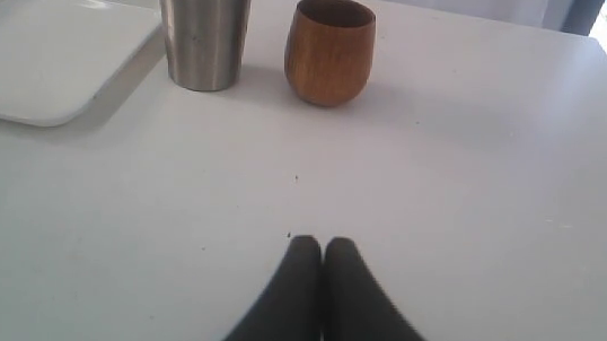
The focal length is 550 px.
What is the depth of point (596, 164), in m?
0.480
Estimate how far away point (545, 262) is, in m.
0.370
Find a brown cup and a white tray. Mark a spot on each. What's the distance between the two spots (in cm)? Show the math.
Brown cup: at (330, 50), depth ≈ 44.9 cm
White tray: at (43, 42), depth ≈ 52.0 cm
Gap across the image ≈ 26.5 cm
Depth gap = 52.0 - 44.9 = 7.1 cm
Straight-line distance = √(gap across the image² + depth gap²) = √(26.5² + 7.1²) = 27.4 cm
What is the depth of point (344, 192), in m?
0.401
